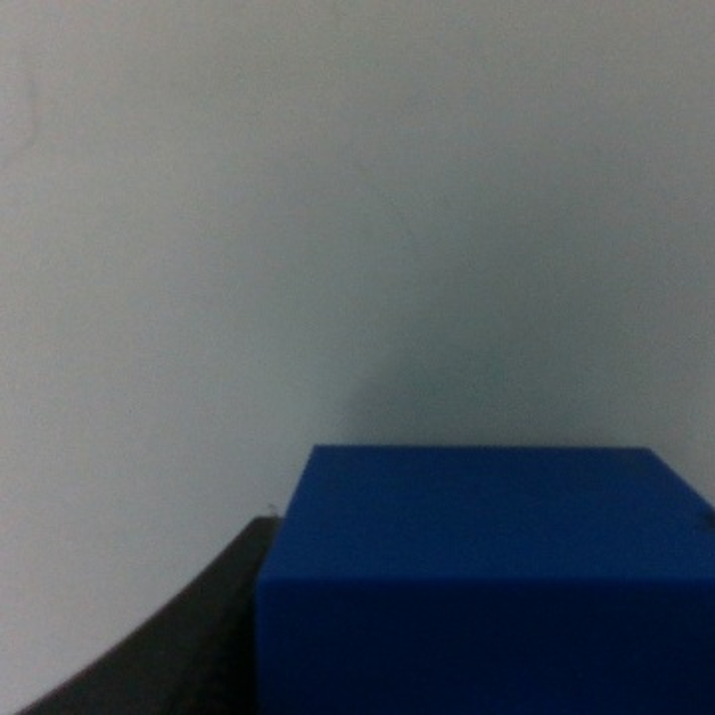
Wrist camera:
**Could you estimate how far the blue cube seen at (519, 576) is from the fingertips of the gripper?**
It measures 2.3 cm.

